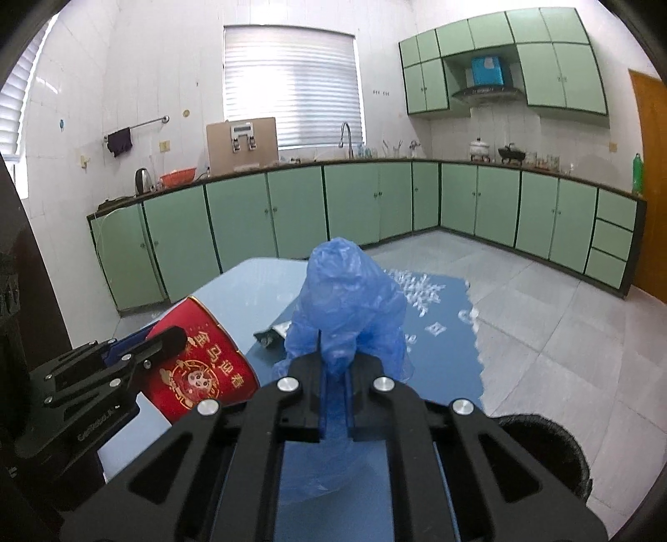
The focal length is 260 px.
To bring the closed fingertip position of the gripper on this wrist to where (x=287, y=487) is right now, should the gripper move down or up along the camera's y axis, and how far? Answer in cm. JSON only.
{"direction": "down", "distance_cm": 16.1}

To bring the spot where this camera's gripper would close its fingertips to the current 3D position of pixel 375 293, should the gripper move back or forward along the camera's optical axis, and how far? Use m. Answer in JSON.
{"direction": "back", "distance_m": 0.034}

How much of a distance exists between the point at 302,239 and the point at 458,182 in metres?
1.63

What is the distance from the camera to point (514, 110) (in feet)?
5.62

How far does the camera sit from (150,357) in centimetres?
11.3

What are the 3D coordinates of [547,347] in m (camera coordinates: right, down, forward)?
(1.002, 0.350, 0.852)

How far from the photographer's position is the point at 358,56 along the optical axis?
2028 millimetres

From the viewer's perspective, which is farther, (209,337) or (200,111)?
(200,111)

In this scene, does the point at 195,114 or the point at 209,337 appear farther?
the point at 195,114

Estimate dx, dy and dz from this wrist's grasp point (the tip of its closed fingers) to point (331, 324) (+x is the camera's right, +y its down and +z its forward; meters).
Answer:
(-0.003, -0.016, -0.031)

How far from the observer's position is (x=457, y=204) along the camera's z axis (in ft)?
7.58

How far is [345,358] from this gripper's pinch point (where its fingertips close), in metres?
0.04

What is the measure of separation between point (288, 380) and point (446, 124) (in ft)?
11.11

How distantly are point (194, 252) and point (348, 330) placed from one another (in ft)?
5.60

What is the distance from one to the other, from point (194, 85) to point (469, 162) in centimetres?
258.5

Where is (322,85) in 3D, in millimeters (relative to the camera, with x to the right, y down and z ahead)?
(-123, -1833, 2002)

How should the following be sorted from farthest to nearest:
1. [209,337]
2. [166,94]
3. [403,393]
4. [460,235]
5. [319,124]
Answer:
[460,235] → [319,124] → [166,94] → [209,337] → [403,393]

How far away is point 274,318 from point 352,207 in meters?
1.71

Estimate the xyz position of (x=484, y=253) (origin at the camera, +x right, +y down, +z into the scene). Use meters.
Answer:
(1.277, -0.166, 1.915)

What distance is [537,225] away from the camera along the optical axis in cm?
158.1

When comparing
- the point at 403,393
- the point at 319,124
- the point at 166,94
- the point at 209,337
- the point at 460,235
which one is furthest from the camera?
the point at 460,235

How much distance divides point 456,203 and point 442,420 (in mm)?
2658

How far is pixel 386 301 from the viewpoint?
96 mm

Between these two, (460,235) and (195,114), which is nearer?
(195,114)

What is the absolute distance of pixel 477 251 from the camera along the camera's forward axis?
1.97m

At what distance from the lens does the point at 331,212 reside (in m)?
1.95

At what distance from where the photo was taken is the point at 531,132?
165.8 centimetres
